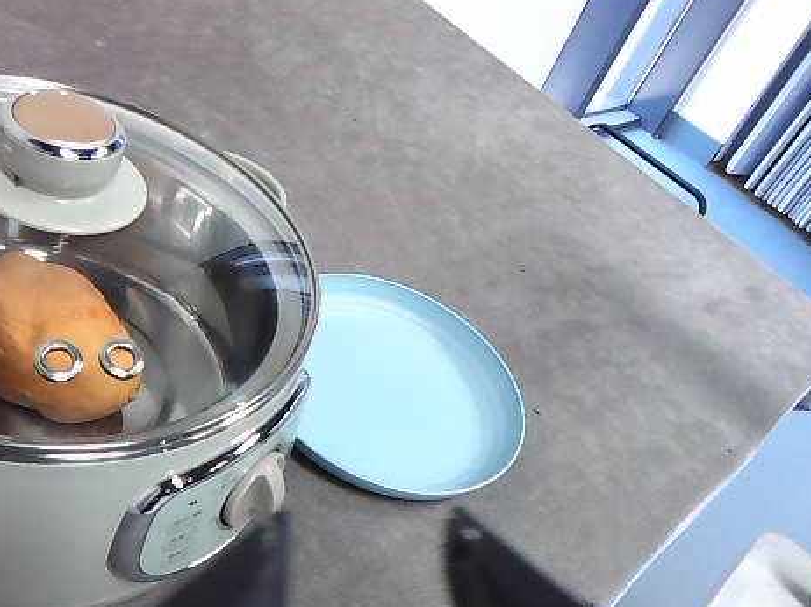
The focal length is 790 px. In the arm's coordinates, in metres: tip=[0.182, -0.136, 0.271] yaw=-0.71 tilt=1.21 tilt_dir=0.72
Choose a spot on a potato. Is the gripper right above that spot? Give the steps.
Potato: pixel (43, 337)
Going straight down, the gripper lands: below the picture
Gap right in the picture ~ -0.098 m
Gap up in the picture ~ 0.197 m
Picture right, in the arm's axes = (cos(yaw), sin(yaw)) = (cos(-0.71), sin(-0.71)) = (0.758, -0.652)
Picture up, in the arm's axes = (-sin(yaw), cos(yaw)) = (0.652, 0.758)
Move = gap right * picture right + gap up * picture up = -0.098 * (0.758, -0.652) + 0.197 * (0.652, 0.758) = (0.054, 0.213) m
New position = tip + move = (0.182, -0.136) + (0.054, 0.213) = (0.236, 0.077) m
Distance to move = sqrt(0.054**2 + 0.213**2) = 0.220 m
Lined up (within 0.02 m)? 0.220 >= 0.02, so no
